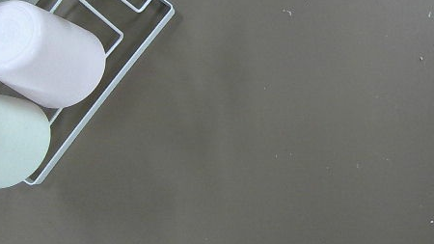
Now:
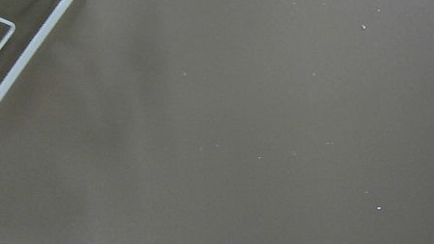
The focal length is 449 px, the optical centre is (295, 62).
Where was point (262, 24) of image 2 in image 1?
[334, 50]
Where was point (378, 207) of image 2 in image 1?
[431, 221]
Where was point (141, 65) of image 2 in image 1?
[227, 77]
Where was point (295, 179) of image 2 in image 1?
[357, 189]
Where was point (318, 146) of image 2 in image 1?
[379, 161]
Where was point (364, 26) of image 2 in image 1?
[422, 58]
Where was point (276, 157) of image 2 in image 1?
[341, 168]
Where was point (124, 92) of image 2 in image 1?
[211, 100]
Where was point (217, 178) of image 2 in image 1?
[288, 183]
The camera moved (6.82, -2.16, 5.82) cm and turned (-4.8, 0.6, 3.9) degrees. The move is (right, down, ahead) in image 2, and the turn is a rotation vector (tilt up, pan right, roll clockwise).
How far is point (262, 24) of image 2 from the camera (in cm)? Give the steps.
Match in image 1: (334, 50)
Lens distortion: small
Without the rotation = (334, 50) rotated by (4.8, -0.6, -3.9) degrees = (327, 10)
Disparity in x = 327 − 262 = 65 px
Pixels from centre = 327 − 295 = 32 px
Depth = (focal length × move right − pixels from centre × move ahead) / disparity = (449 × 6.82 − 32 × 5.82) / 65 = (3062.18 − 186.24) / 65 = 2875.94 / 65 = 44.2 cm
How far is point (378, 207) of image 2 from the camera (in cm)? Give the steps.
Match in image 1: (431, 221)
Lens distortion: small
Without the rotation = (431, 221) rotated by (4.8, -0.6, -3.9) degrees = (432, 170)
Disparity in x = 432 − 378 = 54 px
Pixels from centre = 432 − 295 = 137 px
Depth = (focal length × move right − pixels from centre × move ahead) / disparity = (449 × 6.82 − 137 × 5.82) / 54 = (3062.18 − 797.34) / 54 = 2264.84 / 54 = 41.9 cm
